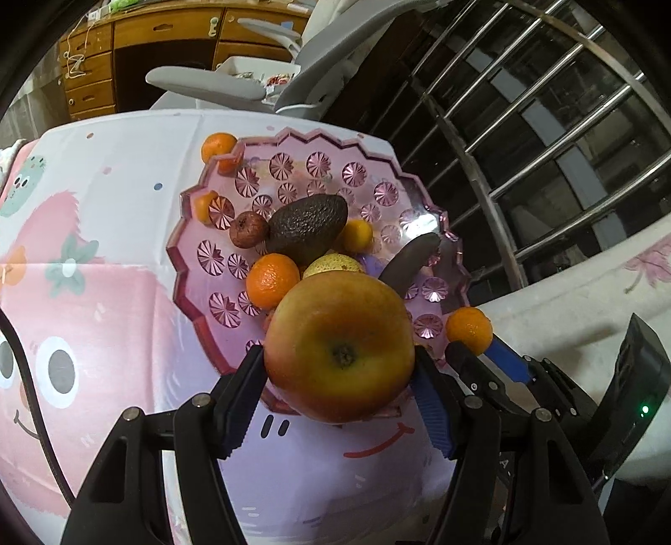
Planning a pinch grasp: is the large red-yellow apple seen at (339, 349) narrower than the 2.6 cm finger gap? Nope.
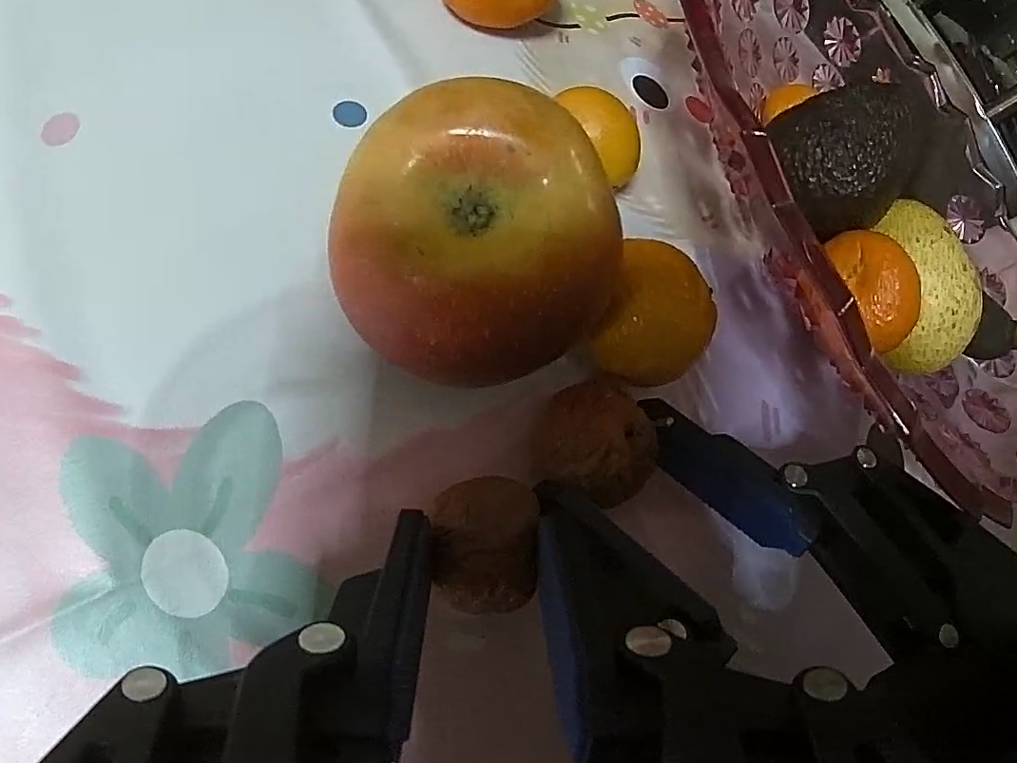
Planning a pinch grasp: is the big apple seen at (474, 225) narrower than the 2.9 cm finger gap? Nope.
